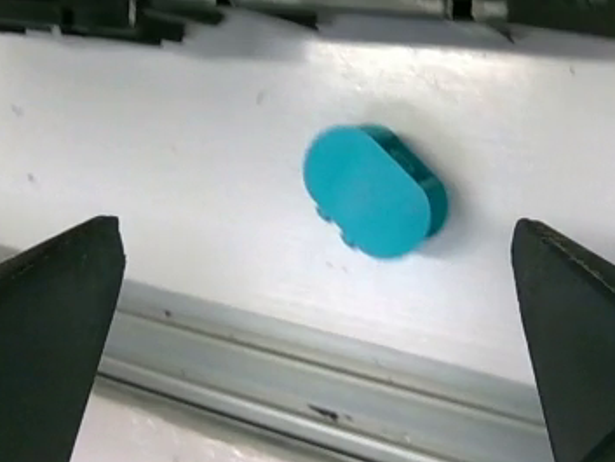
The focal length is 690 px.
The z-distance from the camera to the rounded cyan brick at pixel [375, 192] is 0.283 m.
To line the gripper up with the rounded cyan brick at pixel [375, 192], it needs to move 0.019 m to the right.
